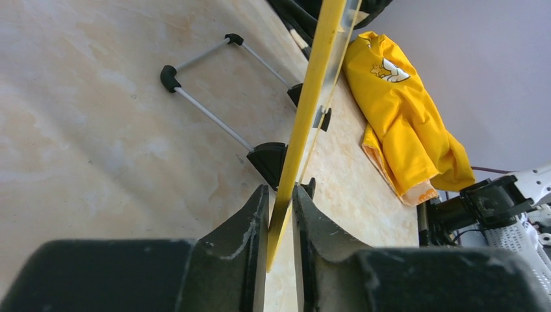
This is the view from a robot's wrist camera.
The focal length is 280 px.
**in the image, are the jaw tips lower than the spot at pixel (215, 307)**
No.

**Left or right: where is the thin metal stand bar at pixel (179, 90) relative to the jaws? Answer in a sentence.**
To center on the thin metal stand bar at pixel (179, 90), the arm must translate left.

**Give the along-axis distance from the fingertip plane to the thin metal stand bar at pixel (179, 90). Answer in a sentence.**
In the gripper's forward direction, the gap from the tips to the thin metal stand bar at pixel (179, 90) measures 4.3 in.

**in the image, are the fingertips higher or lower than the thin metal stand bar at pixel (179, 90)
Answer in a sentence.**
In the image, the fingertips appear lower than the thin metal stand bar at pixel (179, 90).

